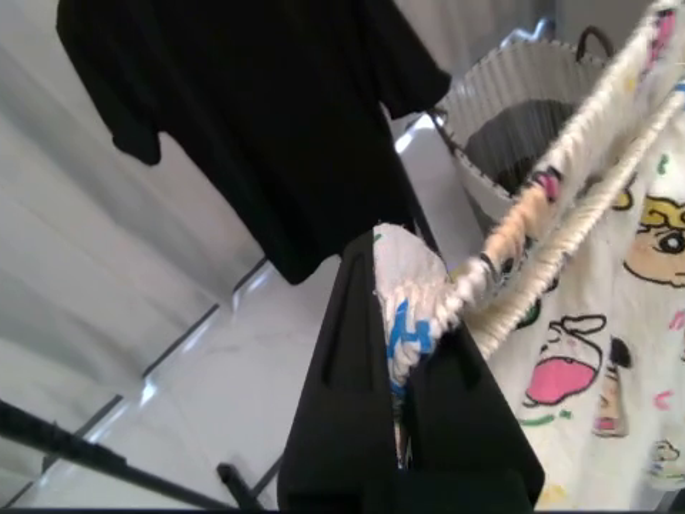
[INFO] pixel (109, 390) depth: 1.4 metres
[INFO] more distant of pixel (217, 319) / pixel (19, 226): pixel (217, 319)
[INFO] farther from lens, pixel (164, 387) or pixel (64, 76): pixel (164, 387)
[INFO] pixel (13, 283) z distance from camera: 1.2 metres
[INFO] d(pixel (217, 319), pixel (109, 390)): 0.4 metres
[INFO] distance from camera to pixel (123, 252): 1.3 metres
